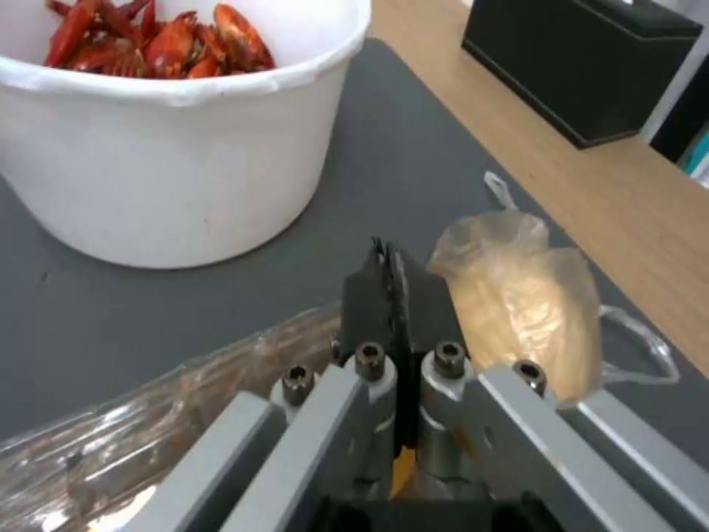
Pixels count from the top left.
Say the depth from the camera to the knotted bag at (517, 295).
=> Looks like 6.2 inches.
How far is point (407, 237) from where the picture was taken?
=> 9.6 inches, roughly.
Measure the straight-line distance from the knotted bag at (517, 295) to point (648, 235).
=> The distance is about 8.9 inches.
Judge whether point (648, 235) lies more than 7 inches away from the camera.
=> Yep
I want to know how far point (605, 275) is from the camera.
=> I'd say 10.1 inches.
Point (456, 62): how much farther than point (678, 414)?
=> It's 9.5 inches deeper.
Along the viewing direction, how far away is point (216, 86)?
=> It's about 5.2 inches away.
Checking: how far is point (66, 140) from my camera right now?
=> Estimated at 5.3 inches.
